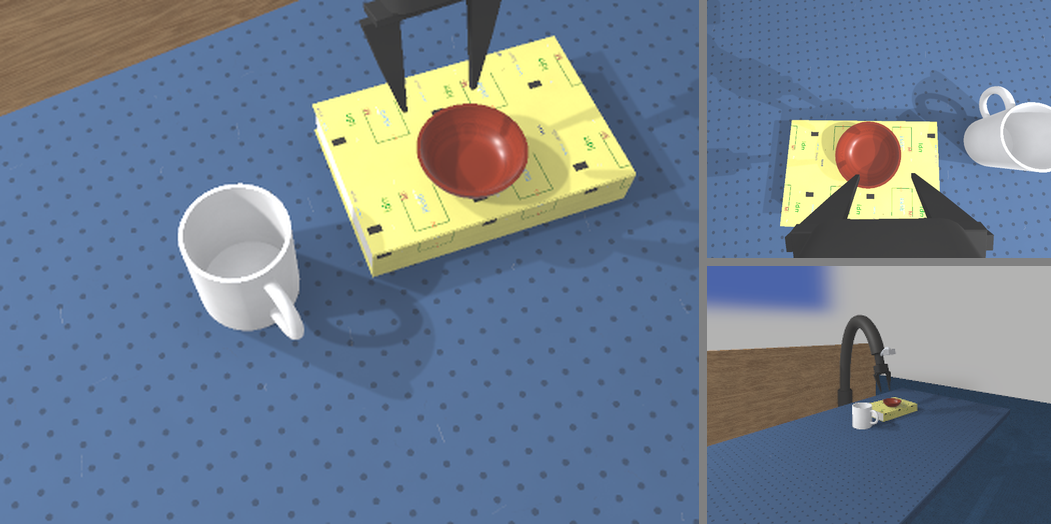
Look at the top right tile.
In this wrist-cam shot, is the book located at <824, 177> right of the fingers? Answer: No
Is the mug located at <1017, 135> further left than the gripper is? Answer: No
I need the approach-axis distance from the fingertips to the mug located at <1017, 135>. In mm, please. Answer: Roughly 96 mm.
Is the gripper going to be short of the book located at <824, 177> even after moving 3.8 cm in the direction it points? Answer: Yes
